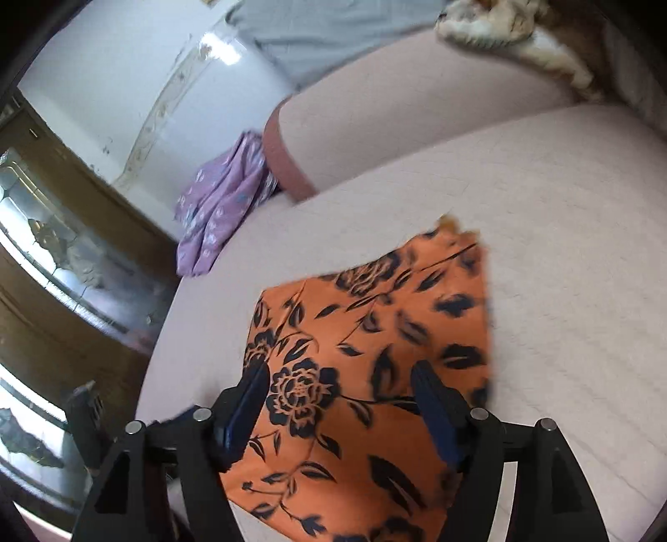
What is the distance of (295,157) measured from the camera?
0.491 m

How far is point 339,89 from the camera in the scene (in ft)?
1.278

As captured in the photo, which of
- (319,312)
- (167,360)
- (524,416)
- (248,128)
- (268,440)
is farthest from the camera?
(248,128)

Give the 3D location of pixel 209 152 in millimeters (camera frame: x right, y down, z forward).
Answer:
(-467, -504, 746)

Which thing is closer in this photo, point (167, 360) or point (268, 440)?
point (268, 440)

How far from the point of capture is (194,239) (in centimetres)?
63.6

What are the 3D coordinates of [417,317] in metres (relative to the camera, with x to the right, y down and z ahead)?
(0.064, 0.021, 0.199)

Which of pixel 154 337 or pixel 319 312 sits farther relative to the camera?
pixel 154 337

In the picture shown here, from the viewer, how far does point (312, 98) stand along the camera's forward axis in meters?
0.422

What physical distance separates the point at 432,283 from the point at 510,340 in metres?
0.084

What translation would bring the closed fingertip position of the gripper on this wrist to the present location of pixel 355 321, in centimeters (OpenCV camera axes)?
(1.4, -1.0, 9.6)

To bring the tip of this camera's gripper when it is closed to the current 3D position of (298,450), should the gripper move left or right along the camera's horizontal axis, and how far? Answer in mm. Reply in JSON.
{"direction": "left", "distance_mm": 34}

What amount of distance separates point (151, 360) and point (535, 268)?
866 millimetres

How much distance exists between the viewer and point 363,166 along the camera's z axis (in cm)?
45.6

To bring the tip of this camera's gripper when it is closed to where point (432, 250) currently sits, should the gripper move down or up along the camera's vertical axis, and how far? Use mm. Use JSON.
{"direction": "up", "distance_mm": 76}

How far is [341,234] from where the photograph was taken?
371 mm

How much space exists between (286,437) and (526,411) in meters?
0.195

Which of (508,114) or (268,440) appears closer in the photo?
(268,440)

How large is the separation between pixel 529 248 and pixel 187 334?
62.0 centimetres

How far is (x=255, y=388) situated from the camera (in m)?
0.092

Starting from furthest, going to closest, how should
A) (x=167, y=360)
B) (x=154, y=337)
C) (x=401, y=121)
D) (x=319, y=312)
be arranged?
(x=154, y=337) > (x=167, y=360) > (x=401, y=121) > (x=319, y=312)

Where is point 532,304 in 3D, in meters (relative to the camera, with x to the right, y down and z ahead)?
(0.160, 0.011, 0.166)

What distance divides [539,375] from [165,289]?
1269 mm

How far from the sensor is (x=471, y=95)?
0.296 metres

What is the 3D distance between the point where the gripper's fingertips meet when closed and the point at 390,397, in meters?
0.072

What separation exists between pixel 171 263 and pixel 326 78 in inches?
40.11

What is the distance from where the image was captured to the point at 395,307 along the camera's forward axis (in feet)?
0.701
